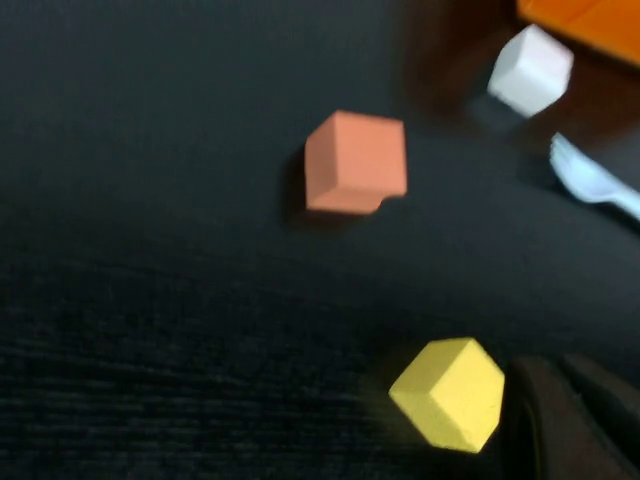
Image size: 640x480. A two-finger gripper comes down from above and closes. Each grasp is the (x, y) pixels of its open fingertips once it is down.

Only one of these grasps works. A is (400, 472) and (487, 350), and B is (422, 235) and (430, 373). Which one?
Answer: A

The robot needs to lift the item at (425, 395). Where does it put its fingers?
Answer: [[429, 322], [446, 472]]

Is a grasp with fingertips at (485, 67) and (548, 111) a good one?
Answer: Yes

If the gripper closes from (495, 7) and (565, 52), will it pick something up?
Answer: No

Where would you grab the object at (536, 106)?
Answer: [[467, 53], [568, 100]]

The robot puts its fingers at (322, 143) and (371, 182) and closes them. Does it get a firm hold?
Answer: No

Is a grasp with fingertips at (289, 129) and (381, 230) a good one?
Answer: Yes

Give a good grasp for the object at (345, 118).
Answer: [[332, 100], [344, 253]]

